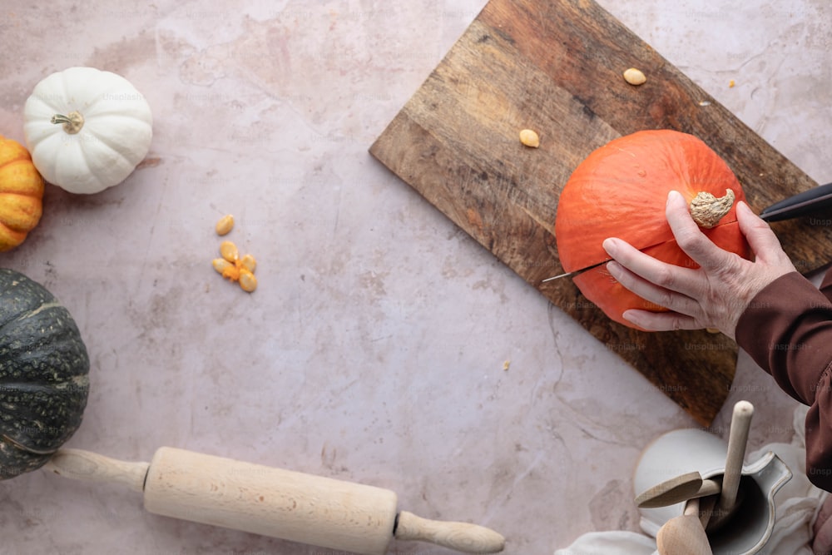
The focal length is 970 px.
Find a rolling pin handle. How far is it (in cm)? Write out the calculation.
Pixel: (97, 468)
Edge pixels: (49, 459), (146, 476)
Size in the image = √((146 - 49)² + (476 - 459)²) = 98 px
Physical size ≈ 8.9 cm
Depth = focal length · physical size / size in the image = 970 · 8.9 / 98 = 88.1 cm
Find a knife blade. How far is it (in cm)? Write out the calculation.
Pixel: (576, 271)
Edge pixels: (540, 282), (611, 259)
Size in the image = √((611 - 540)² + (282 - 259)²) = 75 px
Physical size ≈ 6.9 cm
Depth = focal length · physical size / size in the image = 970 · 6.9 / 75 = 89.2 cm
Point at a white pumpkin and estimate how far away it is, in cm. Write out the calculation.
Pixel: (86, 129)
Edge pixels: (23, 119), (150, 139)
Size in the image = √((150 - 23)² + (139 - 119)²) = 129 px
Physical size ≈ 11.4 cm
Depth = focal length · physical size / size in the image = 970 · 11.4 / 129 = 85.7 cm
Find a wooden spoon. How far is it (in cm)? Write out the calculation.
Pixel: (733, 463)
Edge pixels: (715, 529), (746, 401)
Size in the image = √((746 - 715)² + (529 - 401)²) = 132 px
Physical size ≈ 10.4 cm
Depth = focal length · physical size / size in the image = 970 · 10.4 / 132 = 76.4 cm
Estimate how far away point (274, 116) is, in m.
0.930
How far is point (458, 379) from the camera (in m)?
0.928
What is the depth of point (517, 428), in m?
0.930
